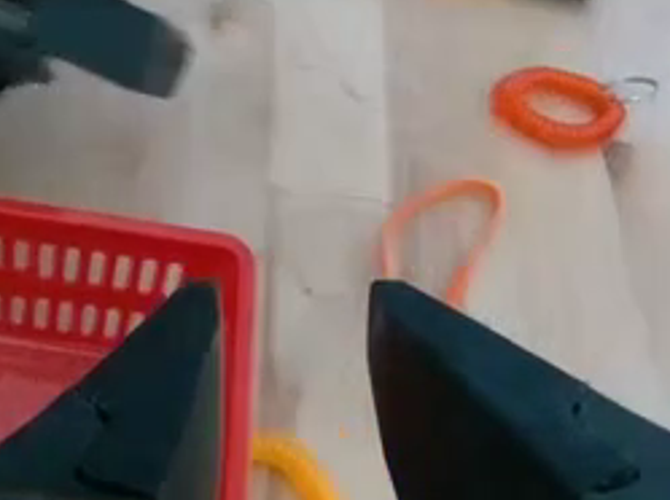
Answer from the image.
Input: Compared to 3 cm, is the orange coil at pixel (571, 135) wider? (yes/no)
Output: Yes
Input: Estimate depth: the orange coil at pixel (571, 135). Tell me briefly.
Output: The orange coil at pixel (571, 135) has a depth from the camera of 35.1 cm.
